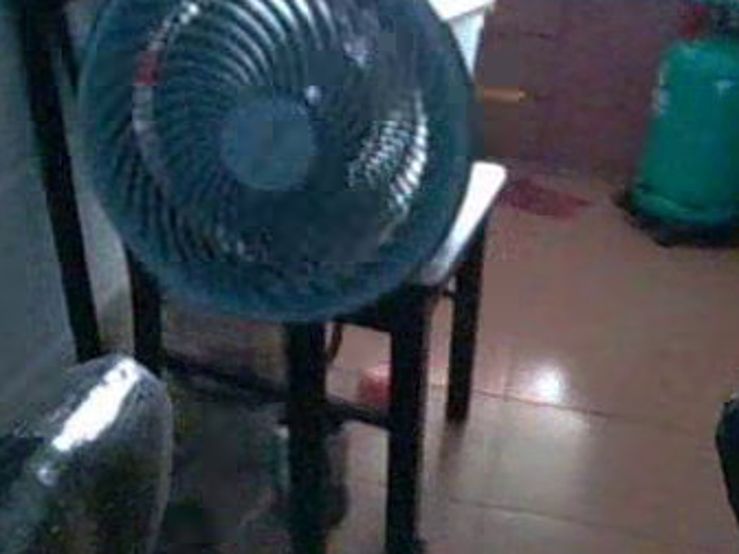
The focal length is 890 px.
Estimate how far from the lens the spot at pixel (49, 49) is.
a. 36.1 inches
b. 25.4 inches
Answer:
a
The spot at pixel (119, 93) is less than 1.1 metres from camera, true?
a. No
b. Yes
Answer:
b
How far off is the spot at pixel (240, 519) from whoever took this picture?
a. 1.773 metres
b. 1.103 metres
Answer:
b
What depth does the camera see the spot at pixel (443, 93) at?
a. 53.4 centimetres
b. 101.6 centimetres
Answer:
a
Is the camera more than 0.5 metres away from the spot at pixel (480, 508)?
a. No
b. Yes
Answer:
b
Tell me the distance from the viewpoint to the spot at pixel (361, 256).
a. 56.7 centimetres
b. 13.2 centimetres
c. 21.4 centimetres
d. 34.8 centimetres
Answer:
a
